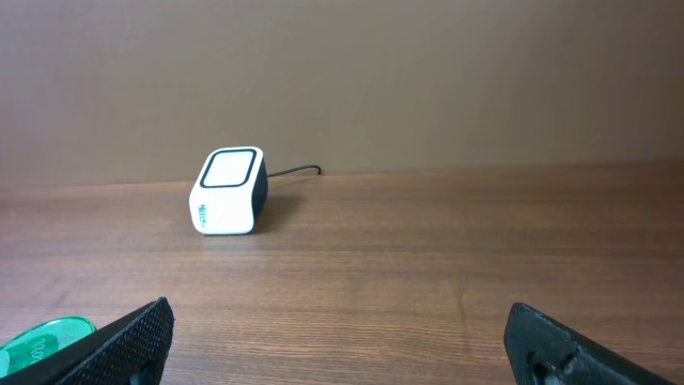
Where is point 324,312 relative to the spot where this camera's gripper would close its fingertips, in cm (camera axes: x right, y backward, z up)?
(-1.4, -24.5, -8.4)

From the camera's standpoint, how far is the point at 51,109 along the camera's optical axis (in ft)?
2.11

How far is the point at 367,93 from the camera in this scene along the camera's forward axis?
576mm

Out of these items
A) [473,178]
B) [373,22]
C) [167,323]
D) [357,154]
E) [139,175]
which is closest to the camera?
[167,323]

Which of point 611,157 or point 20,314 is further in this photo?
point 611,157

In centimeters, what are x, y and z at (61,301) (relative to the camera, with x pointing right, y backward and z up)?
(-31.7, -39.2, -12.6)

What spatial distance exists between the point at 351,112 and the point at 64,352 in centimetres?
55.8

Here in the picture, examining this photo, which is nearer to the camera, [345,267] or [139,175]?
[345,267]

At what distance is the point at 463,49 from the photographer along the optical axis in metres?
0.53

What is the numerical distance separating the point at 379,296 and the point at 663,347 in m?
0.23

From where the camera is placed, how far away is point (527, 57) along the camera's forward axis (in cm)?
52.7

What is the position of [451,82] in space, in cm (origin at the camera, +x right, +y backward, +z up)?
(18.1, -55.5, 17.4)

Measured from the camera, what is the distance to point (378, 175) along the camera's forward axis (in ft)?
2.03

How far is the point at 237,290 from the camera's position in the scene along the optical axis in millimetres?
381

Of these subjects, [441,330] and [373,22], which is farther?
[373,22]

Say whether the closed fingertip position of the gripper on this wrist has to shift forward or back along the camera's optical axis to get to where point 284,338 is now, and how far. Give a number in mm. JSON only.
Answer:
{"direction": "forward", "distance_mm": 222}

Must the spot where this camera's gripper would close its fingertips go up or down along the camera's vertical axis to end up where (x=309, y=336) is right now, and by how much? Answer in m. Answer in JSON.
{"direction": "down", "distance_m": 0.098}

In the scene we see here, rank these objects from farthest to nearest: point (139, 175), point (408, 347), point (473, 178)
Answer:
1. point (139, 175)
2. point (473, 178)
3. point (408, 347)

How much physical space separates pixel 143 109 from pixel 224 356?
1.657 feet

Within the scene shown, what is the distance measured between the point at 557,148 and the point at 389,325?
0.46m

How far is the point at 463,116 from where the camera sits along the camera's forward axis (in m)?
0.58

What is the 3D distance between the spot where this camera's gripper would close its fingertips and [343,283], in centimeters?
28.9

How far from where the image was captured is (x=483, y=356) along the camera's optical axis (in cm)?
28.1

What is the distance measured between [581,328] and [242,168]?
43.4 centimetres

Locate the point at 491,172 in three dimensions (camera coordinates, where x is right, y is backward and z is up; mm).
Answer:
(258, -586, 31)

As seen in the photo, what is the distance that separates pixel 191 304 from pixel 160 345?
31.1 centimetres

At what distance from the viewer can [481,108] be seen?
56.9cm
